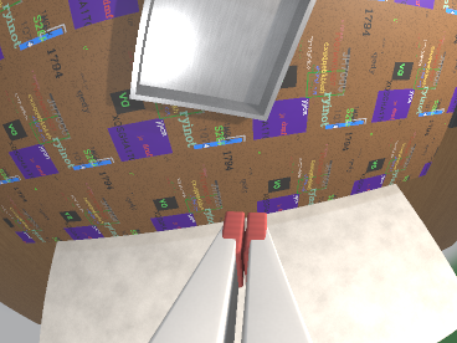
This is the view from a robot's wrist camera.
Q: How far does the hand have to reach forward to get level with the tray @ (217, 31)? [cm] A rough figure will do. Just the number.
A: 27
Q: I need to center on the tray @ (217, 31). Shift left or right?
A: left
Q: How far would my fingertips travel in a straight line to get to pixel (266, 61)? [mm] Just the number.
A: 288
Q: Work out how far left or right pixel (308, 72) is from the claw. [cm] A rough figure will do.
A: right: 6
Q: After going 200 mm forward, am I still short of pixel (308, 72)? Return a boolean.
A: True
